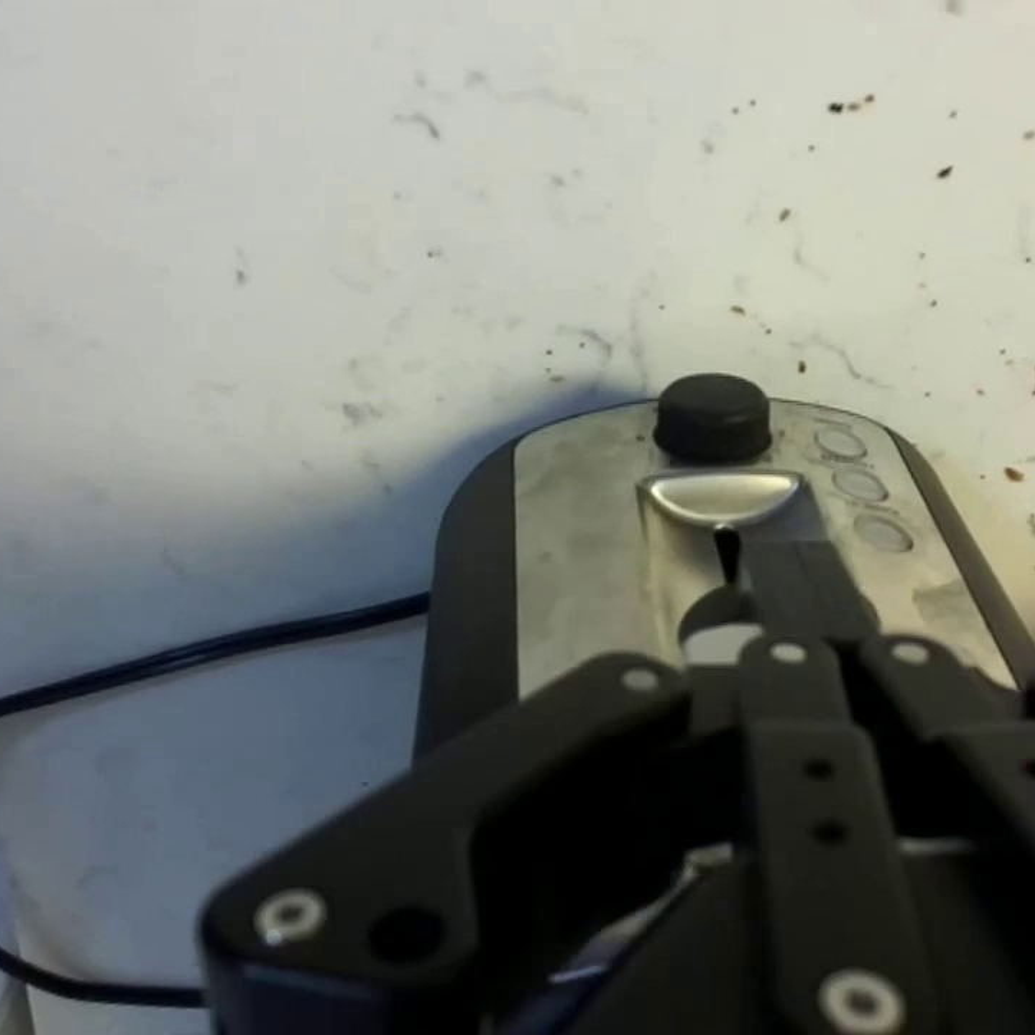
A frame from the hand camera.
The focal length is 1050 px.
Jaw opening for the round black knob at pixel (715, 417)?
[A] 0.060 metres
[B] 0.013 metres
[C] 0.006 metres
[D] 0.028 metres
D
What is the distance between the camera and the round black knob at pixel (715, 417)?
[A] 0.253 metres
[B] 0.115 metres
A
